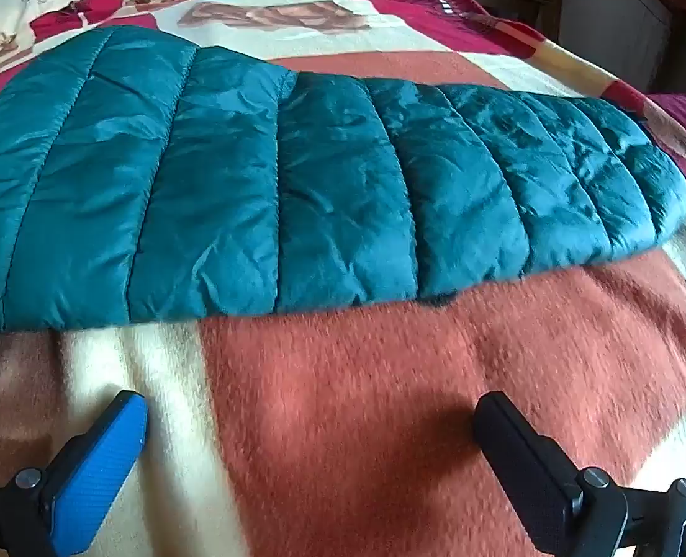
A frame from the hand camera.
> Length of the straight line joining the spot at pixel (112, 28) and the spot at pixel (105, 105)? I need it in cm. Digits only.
7
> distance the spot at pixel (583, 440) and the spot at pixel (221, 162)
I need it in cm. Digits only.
16
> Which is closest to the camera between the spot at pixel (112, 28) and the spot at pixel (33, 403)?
spot at pixel (33, 403)
